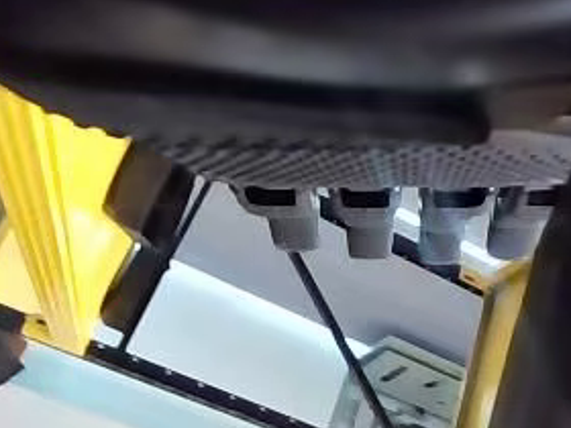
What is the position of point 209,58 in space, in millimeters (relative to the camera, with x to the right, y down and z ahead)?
(-6, -12, 53)

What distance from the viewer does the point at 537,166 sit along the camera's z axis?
67 millimetres

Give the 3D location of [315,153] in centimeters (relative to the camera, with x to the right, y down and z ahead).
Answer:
(0.3, -0.6, 6.7)

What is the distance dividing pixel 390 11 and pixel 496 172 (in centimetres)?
3.1

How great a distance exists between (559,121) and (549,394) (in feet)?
0.08

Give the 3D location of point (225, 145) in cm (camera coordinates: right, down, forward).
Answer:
(-0.6, -0.6, 6.7)

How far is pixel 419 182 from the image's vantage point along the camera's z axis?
79 mm

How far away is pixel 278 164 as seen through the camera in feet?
0.25

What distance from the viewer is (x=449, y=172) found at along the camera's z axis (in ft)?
0.24

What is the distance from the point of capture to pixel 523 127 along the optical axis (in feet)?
0.17

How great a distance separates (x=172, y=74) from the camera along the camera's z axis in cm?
5.5

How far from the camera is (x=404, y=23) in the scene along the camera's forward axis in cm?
4.8

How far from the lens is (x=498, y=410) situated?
0.199 feet

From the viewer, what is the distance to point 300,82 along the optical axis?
0.05 m
